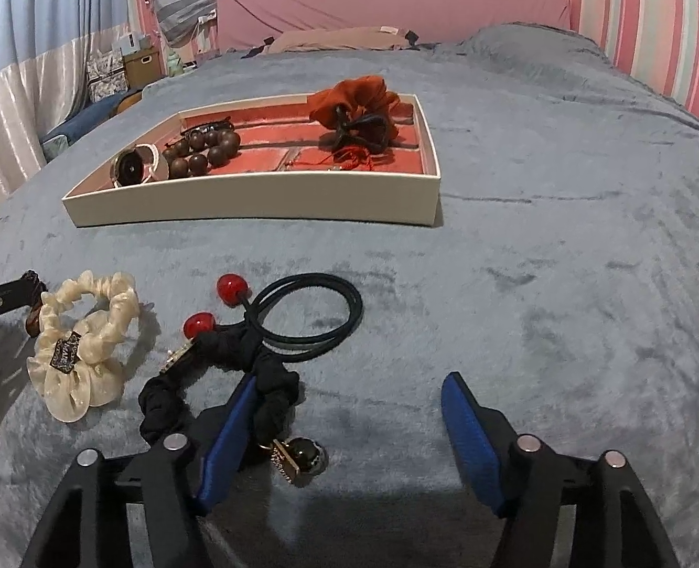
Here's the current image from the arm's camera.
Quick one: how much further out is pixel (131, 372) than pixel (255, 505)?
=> 1.3 inches
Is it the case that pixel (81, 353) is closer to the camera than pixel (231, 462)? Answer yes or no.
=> no
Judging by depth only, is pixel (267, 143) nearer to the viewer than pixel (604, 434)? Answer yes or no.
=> no
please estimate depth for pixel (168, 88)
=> 30.3 inches
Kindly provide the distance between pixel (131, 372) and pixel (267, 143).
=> 10.6 inches
